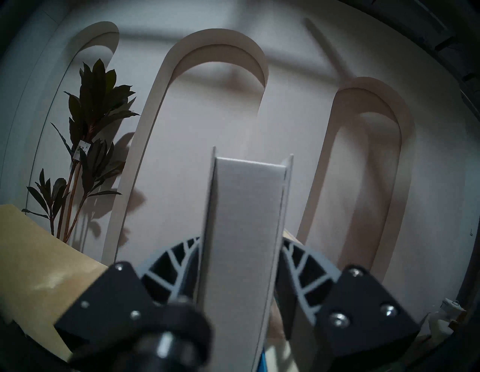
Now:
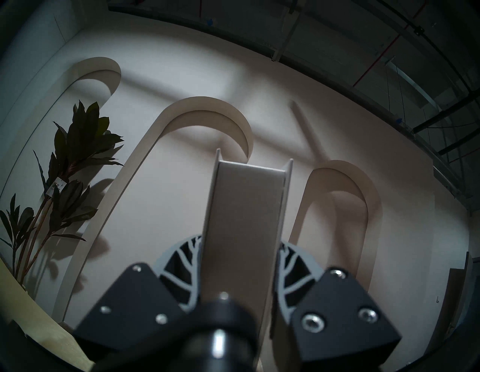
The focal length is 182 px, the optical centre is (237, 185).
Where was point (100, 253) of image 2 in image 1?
[138, 205]
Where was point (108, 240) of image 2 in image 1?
[143, 192]
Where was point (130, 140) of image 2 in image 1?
[142, 91]
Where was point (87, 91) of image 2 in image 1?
[89, 57]
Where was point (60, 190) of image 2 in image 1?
[86, 153]
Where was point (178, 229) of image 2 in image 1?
[205, 171]
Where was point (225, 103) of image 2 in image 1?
[232, 31]
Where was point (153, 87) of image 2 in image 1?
[152, 33]
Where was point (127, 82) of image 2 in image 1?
[125, 37]
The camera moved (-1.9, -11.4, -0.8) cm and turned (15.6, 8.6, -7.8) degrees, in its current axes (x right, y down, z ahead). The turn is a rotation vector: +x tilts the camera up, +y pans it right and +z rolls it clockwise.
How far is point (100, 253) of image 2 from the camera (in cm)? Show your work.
Same point in image 1: (138, 205)
Lens distortion: too large to triangulate
Depth by eye ≈ 121.6 cm
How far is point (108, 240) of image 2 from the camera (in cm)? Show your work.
Same point in image 1: (143, 192)
Lens distortion: too large to triangulate
Depth by eye ≈ 125.1 cm
